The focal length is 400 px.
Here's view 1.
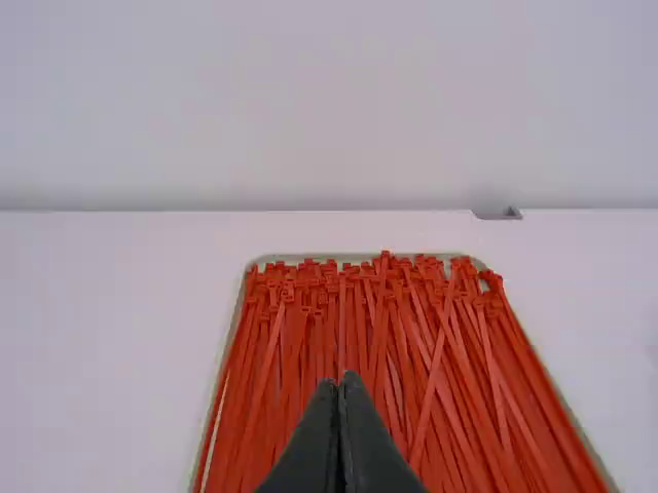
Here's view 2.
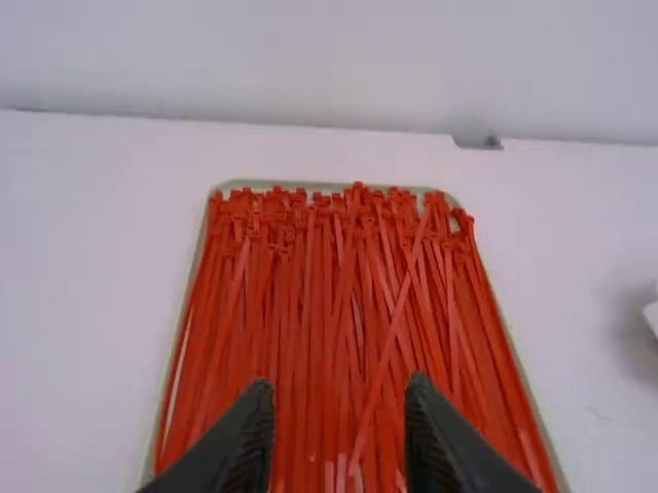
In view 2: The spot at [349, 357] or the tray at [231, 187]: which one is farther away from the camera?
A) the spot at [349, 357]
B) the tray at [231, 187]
B) the tray at [231, 187]

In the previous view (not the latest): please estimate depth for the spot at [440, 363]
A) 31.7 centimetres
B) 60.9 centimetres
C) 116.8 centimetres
A) 31.7 centimetres

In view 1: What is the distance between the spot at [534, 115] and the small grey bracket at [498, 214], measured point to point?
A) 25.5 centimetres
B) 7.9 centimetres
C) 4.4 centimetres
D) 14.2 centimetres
D) 14.2 centimetres

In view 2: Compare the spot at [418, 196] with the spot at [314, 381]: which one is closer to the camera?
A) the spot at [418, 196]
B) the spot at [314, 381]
B) the spot at [314, 381]

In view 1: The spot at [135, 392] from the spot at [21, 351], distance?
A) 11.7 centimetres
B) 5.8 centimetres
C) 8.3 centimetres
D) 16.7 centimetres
A) 11.7 centimetres

